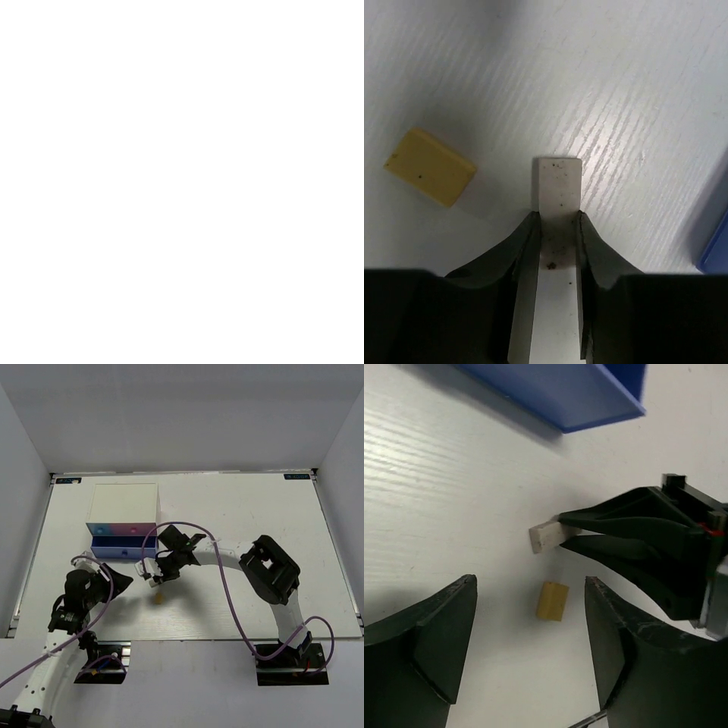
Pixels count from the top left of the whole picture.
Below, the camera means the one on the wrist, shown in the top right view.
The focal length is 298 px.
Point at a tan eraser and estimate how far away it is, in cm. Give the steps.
Pixel: (430, 166)
Edge pixels: (398, 144), (463, 189)
Size in pixels = √((463 − 398)² + (189 − 144)²) = 79 px
Actual size ≈ 3.2 cm
Depth = focal length × actual size ÷ size in pixels = 298 × 3.2 ÷ 79 = 12.1 cm
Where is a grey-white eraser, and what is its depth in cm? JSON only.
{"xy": [559, 190], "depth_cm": 14.4}
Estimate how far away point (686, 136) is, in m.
0.159
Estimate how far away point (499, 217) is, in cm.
14.8
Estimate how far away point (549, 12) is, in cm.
13.8
